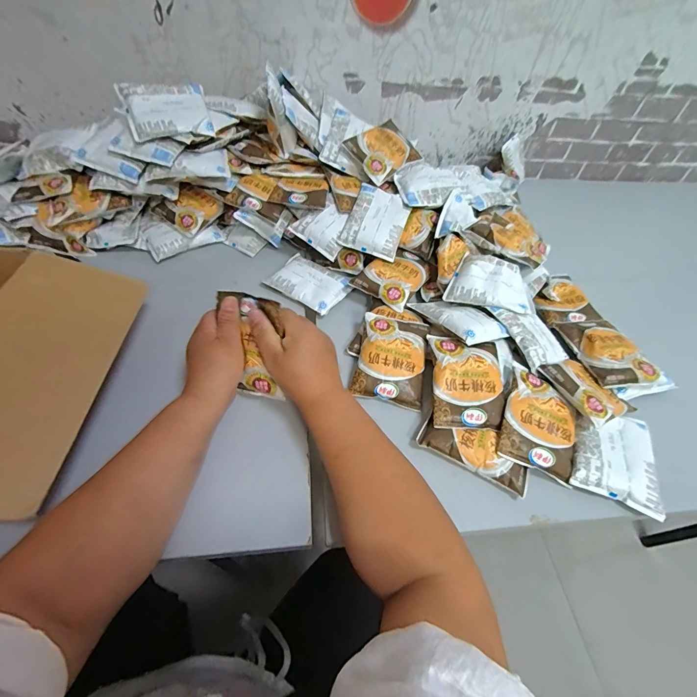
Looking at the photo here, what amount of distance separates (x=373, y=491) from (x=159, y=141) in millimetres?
597

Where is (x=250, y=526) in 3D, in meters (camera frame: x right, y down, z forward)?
(-0.102, 0.185, 0.359)

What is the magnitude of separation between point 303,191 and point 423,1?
0.411 metres

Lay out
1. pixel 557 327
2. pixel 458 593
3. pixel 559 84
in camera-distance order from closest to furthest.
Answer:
1. pixel 458 593
2. pixel 557 327
3. pixel 559 84

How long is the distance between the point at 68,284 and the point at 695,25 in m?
1.195

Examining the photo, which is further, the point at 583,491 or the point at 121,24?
the point at 121,24

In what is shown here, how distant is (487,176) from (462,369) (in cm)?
54.0

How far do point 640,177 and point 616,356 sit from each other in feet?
2.541

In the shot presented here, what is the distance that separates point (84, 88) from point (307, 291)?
2.105 ft

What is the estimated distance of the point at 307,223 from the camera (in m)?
0.580

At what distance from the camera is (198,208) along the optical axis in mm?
618

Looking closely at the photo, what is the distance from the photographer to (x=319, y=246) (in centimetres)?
58.1

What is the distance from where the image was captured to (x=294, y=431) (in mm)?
417

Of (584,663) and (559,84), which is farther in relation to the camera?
(584,663)

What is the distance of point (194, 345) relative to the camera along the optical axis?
0.387 m

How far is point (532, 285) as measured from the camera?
21.38 inches

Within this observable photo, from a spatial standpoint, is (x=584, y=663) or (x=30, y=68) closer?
(x=30, y=68)

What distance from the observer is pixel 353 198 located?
0.593 meters

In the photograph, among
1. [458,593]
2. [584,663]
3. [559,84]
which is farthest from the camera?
[584,663]

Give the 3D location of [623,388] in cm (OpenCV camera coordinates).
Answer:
(37.0, 5.4, 46.4)

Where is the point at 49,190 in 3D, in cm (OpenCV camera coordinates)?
(-49.2, -26.0, 56.8)

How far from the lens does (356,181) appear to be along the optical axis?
60.9 cm

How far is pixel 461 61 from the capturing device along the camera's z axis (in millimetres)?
692
